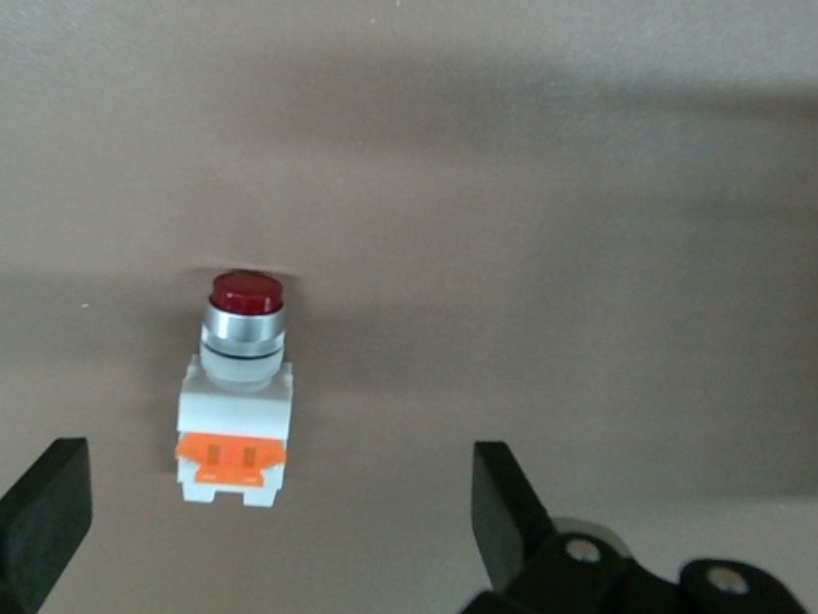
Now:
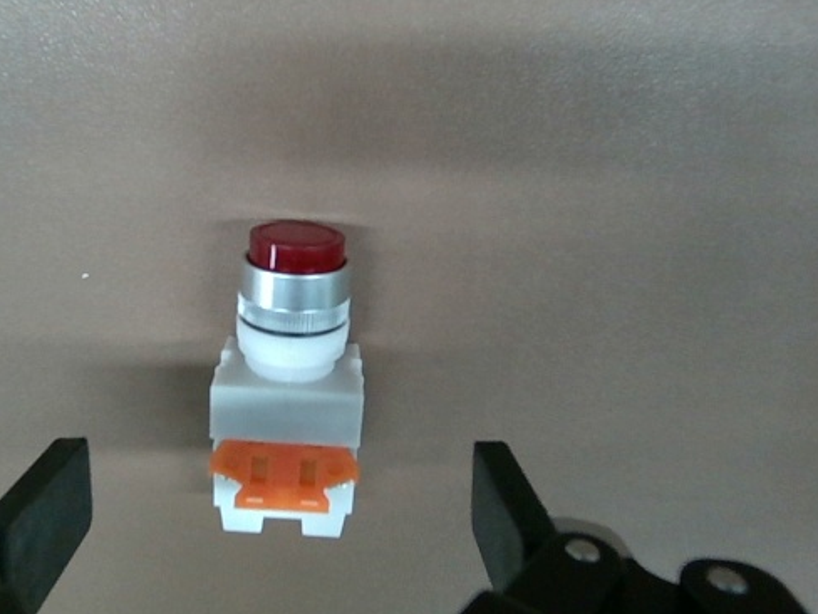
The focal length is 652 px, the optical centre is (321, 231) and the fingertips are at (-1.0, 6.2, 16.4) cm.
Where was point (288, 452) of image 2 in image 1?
[235, 441]
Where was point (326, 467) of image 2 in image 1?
[262, 453]
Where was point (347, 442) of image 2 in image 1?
[279, 435]
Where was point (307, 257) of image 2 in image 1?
[254, 303]
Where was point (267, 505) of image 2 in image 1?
[218, 481]
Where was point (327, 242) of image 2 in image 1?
[270, 291]
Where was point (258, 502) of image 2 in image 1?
[212, 478]
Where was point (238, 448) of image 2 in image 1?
[198, 438]
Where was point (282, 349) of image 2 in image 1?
[233, 368]
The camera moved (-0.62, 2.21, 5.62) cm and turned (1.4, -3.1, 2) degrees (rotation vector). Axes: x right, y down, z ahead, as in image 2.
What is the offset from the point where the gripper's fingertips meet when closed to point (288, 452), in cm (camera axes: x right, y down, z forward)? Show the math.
Same point in image 1: (235, 441)
Lens distortion: small
Without the rotation = (235, 441) rotated by (-1.4, 3.1, -2) degrees = (278, 460)
Parallax in x = 278 - 288 = -10 px
Pixels from centre = 278 - 321 = -43 px
Depth = (focal length * move right - pixels from centre * move ahead) / parallax = (652 * (-0.62) - (-43) * 5.62) / (-10) = (-404.24 - (-241.66)) / (-10) = -162.58 / (-10) = 16.3 cm
Right of the camera = (x - centre x) * depth / focal length = (288 - 321) * 16.3 / 652 = -0.8 cm
Down from the camera = (y - centre y) * depth / focal length = (452 - 231) * 16.3 / 652 = 5.5 cm
Offset = (right, down, depth) - fingertips = (-0.8, 5.5, 16.3) - (-1.0, 6.2, 16.4) = (0.2, -0.7, -0.1) cm
Between the fingers? yes
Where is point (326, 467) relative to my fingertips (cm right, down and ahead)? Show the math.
Same point in image 1: (262, 453)
Lens distortion: small
Without the rotation = (262, 453) rotated by (-1.4, 3.1, -2) degrees = (305, 472)
Parallax in x = 305 - 326 = -21 px
Pixels from centre = 305 - 321 = -16 px
Depth = (focal length * move right - pixels from centre * move ahead) / parallax = (652 * (-0.62) - (-16) * 5.62) / (-21) = (-404.24 - (-89.92)) / (-21) = -314.32 / (-21) = 15.0 cm
Right of the camera = (x - centre x) * depth / focal length = (326 - 321) * 15.0 / 652 = 0.1 cm
Down from the camera = (y - centre y) * depth / focal length = (467 - 231) * 15.0 / 652 = 5.4 cm
Offset = (right, down, depth) - fingertips = (0.1, 5.4, 15.0) - (-1.0, 6.2, 16.4) = (1.1, -0.8, -1.4) cm
Between the fingers? yes
